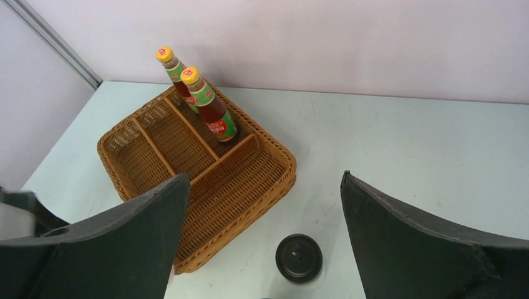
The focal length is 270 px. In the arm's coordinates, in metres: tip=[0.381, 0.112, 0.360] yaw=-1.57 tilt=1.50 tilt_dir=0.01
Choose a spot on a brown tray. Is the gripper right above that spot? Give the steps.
Brown tray: at (230, 197)
Going straight down, the gripper lands at: (305, 266)
Error right in the picture ≈ -0.143 m
Error up in the picture ≈ 0.151 m
Picture right, in the arm's axes = (cos(yaw), sin(yaw)) = (cos(-1.57), sin(-1.57)) = (0.001, -1.000)
Picture up, in the arm's axes = (-sin(yaw), cos(yaw)) = (1.000, 0.001)
Move = error right * picture right + error up * picture up = -0.143 * (0.001, -1.000) + 0.151 * (1.000, 0.001) = (0.151, 0.143) m
Goal = tip + move = (0.381, 0.112) + (0.151, 0.143) = (0.532, 0.255) m
Distance to move = sqrt(0.151^2 + 0.143^2) = 0.208 m
Lined up (within 0.02 m)? 0.208 >= 0.02, so no
